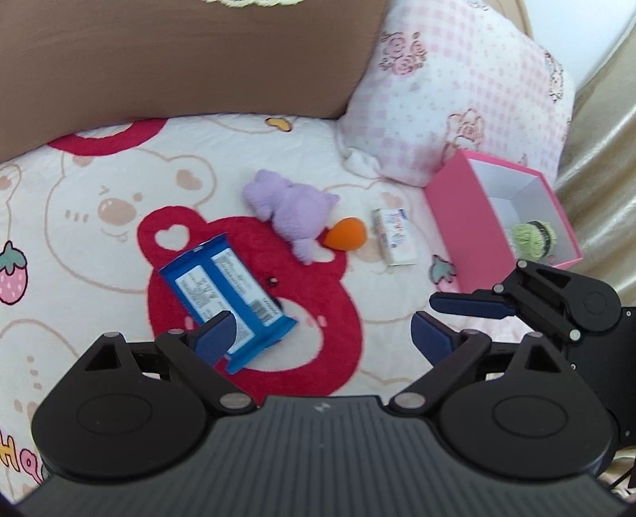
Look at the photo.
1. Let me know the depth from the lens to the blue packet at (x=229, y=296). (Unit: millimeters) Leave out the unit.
275
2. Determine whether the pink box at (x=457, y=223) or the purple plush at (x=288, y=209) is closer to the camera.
purple plush
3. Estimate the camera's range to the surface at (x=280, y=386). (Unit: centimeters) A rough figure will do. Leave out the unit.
27
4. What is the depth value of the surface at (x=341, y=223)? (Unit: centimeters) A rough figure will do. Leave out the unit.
36
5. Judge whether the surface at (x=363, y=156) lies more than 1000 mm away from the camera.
Nope.
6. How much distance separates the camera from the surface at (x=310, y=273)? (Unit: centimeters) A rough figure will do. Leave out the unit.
34
